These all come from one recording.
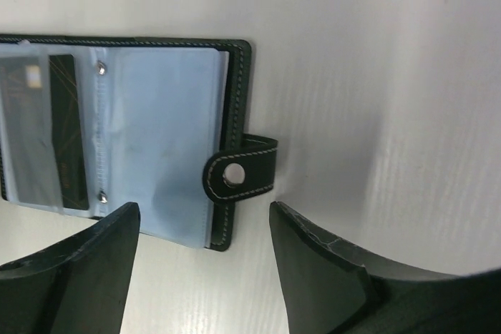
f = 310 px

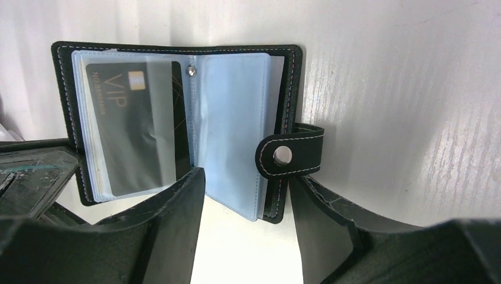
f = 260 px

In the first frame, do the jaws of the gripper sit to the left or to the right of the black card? Right
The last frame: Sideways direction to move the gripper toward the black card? Left
